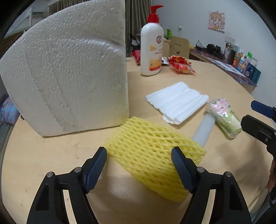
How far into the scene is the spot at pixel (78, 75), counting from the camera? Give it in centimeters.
8.2
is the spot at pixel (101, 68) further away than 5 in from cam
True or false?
False.
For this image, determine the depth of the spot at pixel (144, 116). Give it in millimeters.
166
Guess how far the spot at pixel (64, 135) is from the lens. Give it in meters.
0.138
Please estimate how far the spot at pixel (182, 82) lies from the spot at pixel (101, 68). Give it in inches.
8.9
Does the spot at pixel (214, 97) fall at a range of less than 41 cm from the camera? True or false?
True.
